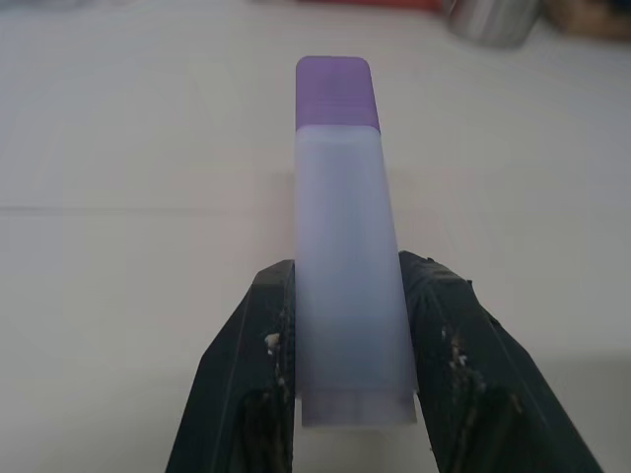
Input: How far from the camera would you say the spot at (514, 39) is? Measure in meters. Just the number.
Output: 0.33
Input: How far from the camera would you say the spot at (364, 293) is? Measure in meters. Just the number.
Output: 0.08
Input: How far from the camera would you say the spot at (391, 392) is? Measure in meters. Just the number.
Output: 0.08
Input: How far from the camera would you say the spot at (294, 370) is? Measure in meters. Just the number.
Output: 0.07
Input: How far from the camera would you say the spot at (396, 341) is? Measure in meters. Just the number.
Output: 0.08
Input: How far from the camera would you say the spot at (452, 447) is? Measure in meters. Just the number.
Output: 0.07
